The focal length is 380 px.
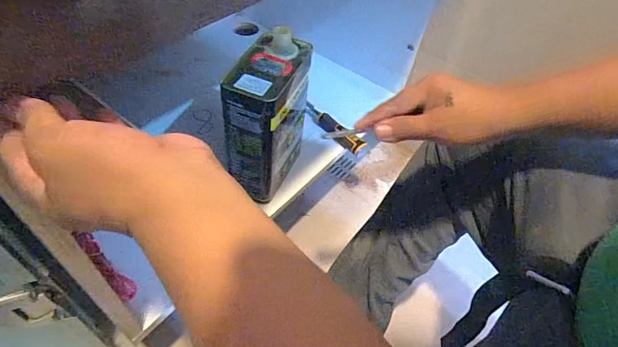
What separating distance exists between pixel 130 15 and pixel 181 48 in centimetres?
11.3

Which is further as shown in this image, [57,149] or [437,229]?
[437,229]

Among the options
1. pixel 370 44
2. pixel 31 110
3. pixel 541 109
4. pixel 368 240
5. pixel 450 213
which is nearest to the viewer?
pixel 31 110

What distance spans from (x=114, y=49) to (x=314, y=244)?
1.859 ft

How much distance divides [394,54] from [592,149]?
0.56 meters

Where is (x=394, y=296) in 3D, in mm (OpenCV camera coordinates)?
(144, 207, 637)

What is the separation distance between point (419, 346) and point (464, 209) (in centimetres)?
37.0

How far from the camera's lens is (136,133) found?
206 mm

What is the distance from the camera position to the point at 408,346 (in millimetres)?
766

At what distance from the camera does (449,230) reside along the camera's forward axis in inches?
22.77

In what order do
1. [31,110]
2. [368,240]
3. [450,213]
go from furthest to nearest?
[368,240]
[450,213]
[31,110]

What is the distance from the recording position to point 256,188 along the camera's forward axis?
67.0 cm

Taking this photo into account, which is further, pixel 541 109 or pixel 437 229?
pixel 437 229

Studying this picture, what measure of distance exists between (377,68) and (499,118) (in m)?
0.62

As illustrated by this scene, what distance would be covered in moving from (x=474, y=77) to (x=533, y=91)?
0.53 metres

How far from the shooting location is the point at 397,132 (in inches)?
15.08

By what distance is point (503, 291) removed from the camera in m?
0.35

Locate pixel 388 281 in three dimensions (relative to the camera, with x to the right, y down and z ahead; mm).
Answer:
(130, 176, 617)

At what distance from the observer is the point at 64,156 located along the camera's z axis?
18.6 cm

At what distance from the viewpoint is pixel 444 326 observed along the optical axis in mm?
787

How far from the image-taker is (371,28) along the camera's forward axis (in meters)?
0.86

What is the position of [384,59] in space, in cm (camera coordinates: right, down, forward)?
(18.5, -27.9, 92.4)

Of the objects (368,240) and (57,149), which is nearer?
(57,149)
